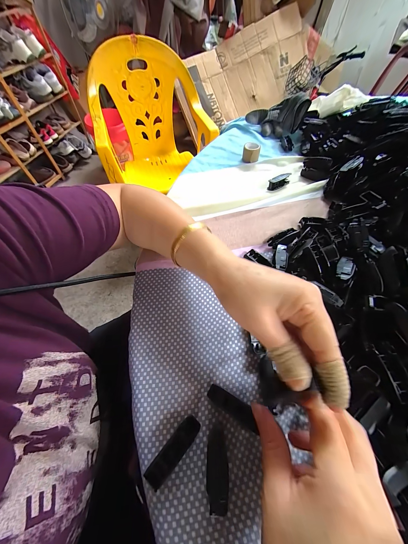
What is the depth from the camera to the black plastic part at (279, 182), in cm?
35.9
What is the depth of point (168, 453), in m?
0.165
